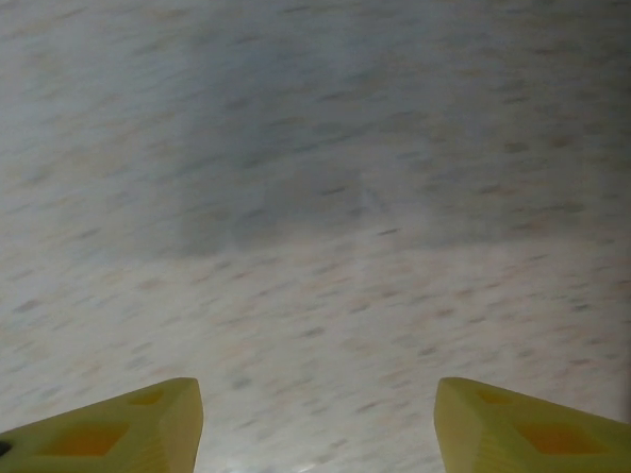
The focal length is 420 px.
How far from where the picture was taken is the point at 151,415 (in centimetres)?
7.2

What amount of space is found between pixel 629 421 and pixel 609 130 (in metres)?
0.093

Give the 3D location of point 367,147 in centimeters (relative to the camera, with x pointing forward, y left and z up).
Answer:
(12.6, -1.6, 2.7)

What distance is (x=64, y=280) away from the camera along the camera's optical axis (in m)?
0.128

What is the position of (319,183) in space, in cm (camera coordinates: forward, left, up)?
(12.6, -0.1, 1.6)

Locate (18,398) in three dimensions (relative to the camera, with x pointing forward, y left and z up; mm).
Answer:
(131, 95, -52)

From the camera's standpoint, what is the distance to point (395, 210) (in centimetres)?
12.7

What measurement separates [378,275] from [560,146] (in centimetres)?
6.8

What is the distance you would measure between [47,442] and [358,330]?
0.087m

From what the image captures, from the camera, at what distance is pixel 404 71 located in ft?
0.407

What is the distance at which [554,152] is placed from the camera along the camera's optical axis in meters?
0.126

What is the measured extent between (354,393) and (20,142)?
129 mm

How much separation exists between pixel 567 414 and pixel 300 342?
0.077 m

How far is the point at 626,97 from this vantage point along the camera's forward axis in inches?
4.93

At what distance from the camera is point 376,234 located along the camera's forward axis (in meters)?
0.128

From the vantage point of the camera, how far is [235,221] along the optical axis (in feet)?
0.417

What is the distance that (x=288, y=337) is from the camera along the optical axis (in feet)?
0.428

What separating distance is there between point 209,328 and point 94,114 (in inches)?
2.90
